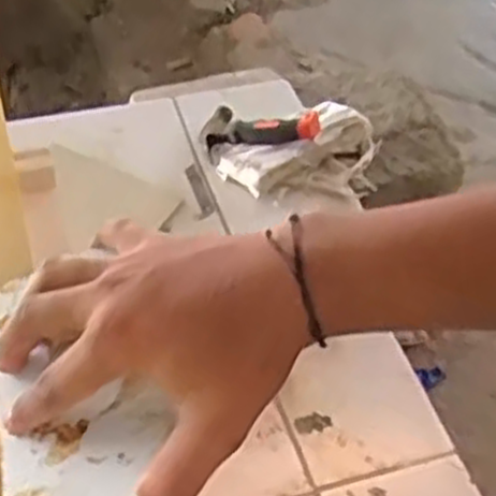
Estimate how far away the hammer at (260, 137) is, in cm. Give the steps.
Edges: (202, 139), (316, 111)
True span across the line of sight ≈ 15.0 cm
Span in the image = √((316 - 202)² + (139 - 111)²) = 117 px
Focal length ≈ 860 px
Depth = focal length · true span / span in the image = 860 · 15.0 / 117 = 110.3 cm
